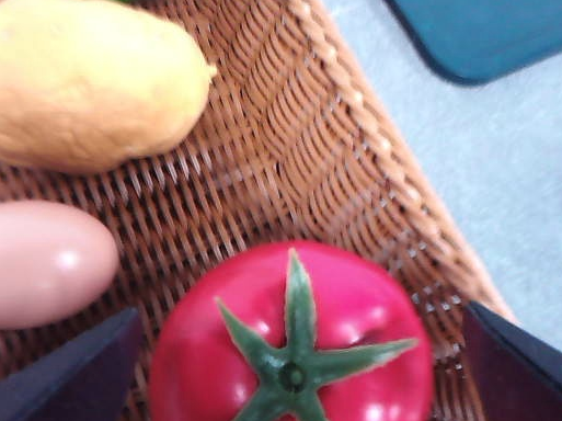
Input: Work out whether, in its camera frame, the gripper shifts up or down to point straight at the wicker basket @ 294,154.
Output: up
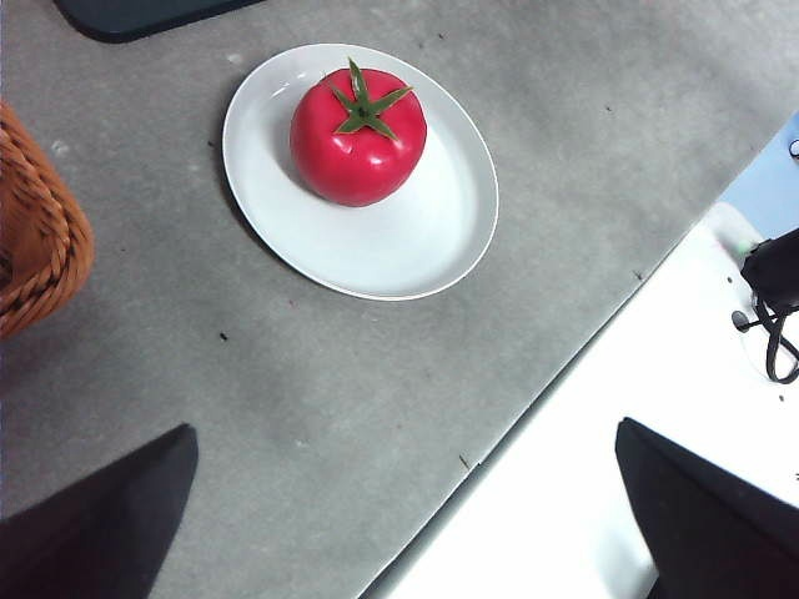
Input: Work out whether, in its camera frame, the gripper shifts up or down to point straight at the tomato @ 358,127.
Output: up
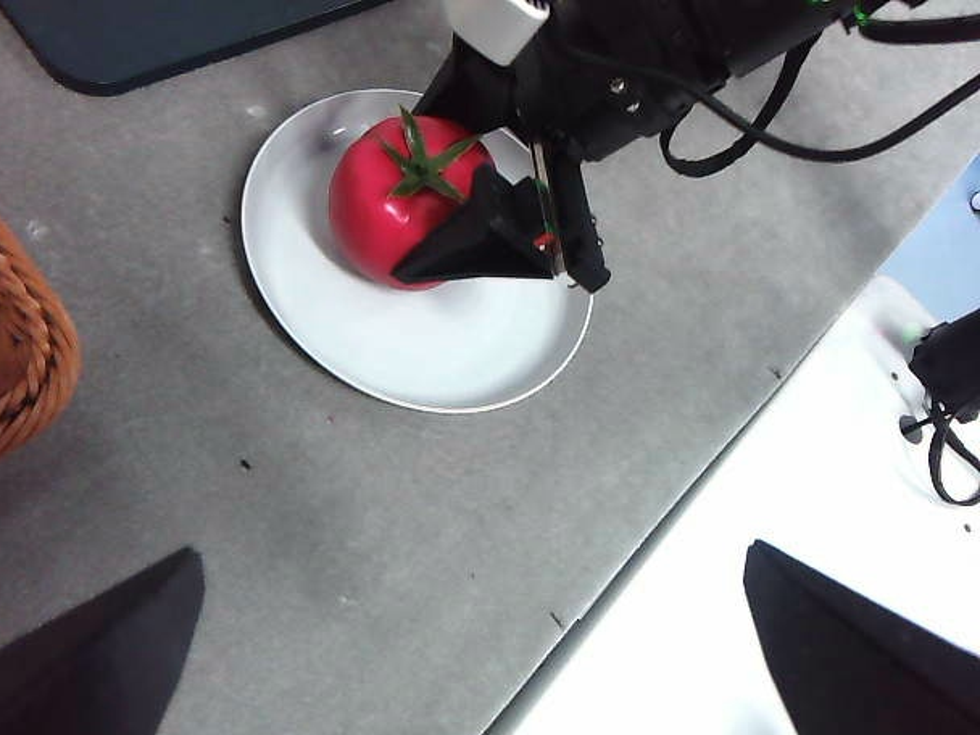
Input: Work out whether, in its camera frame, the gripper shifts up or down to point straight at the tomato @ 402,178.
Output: up
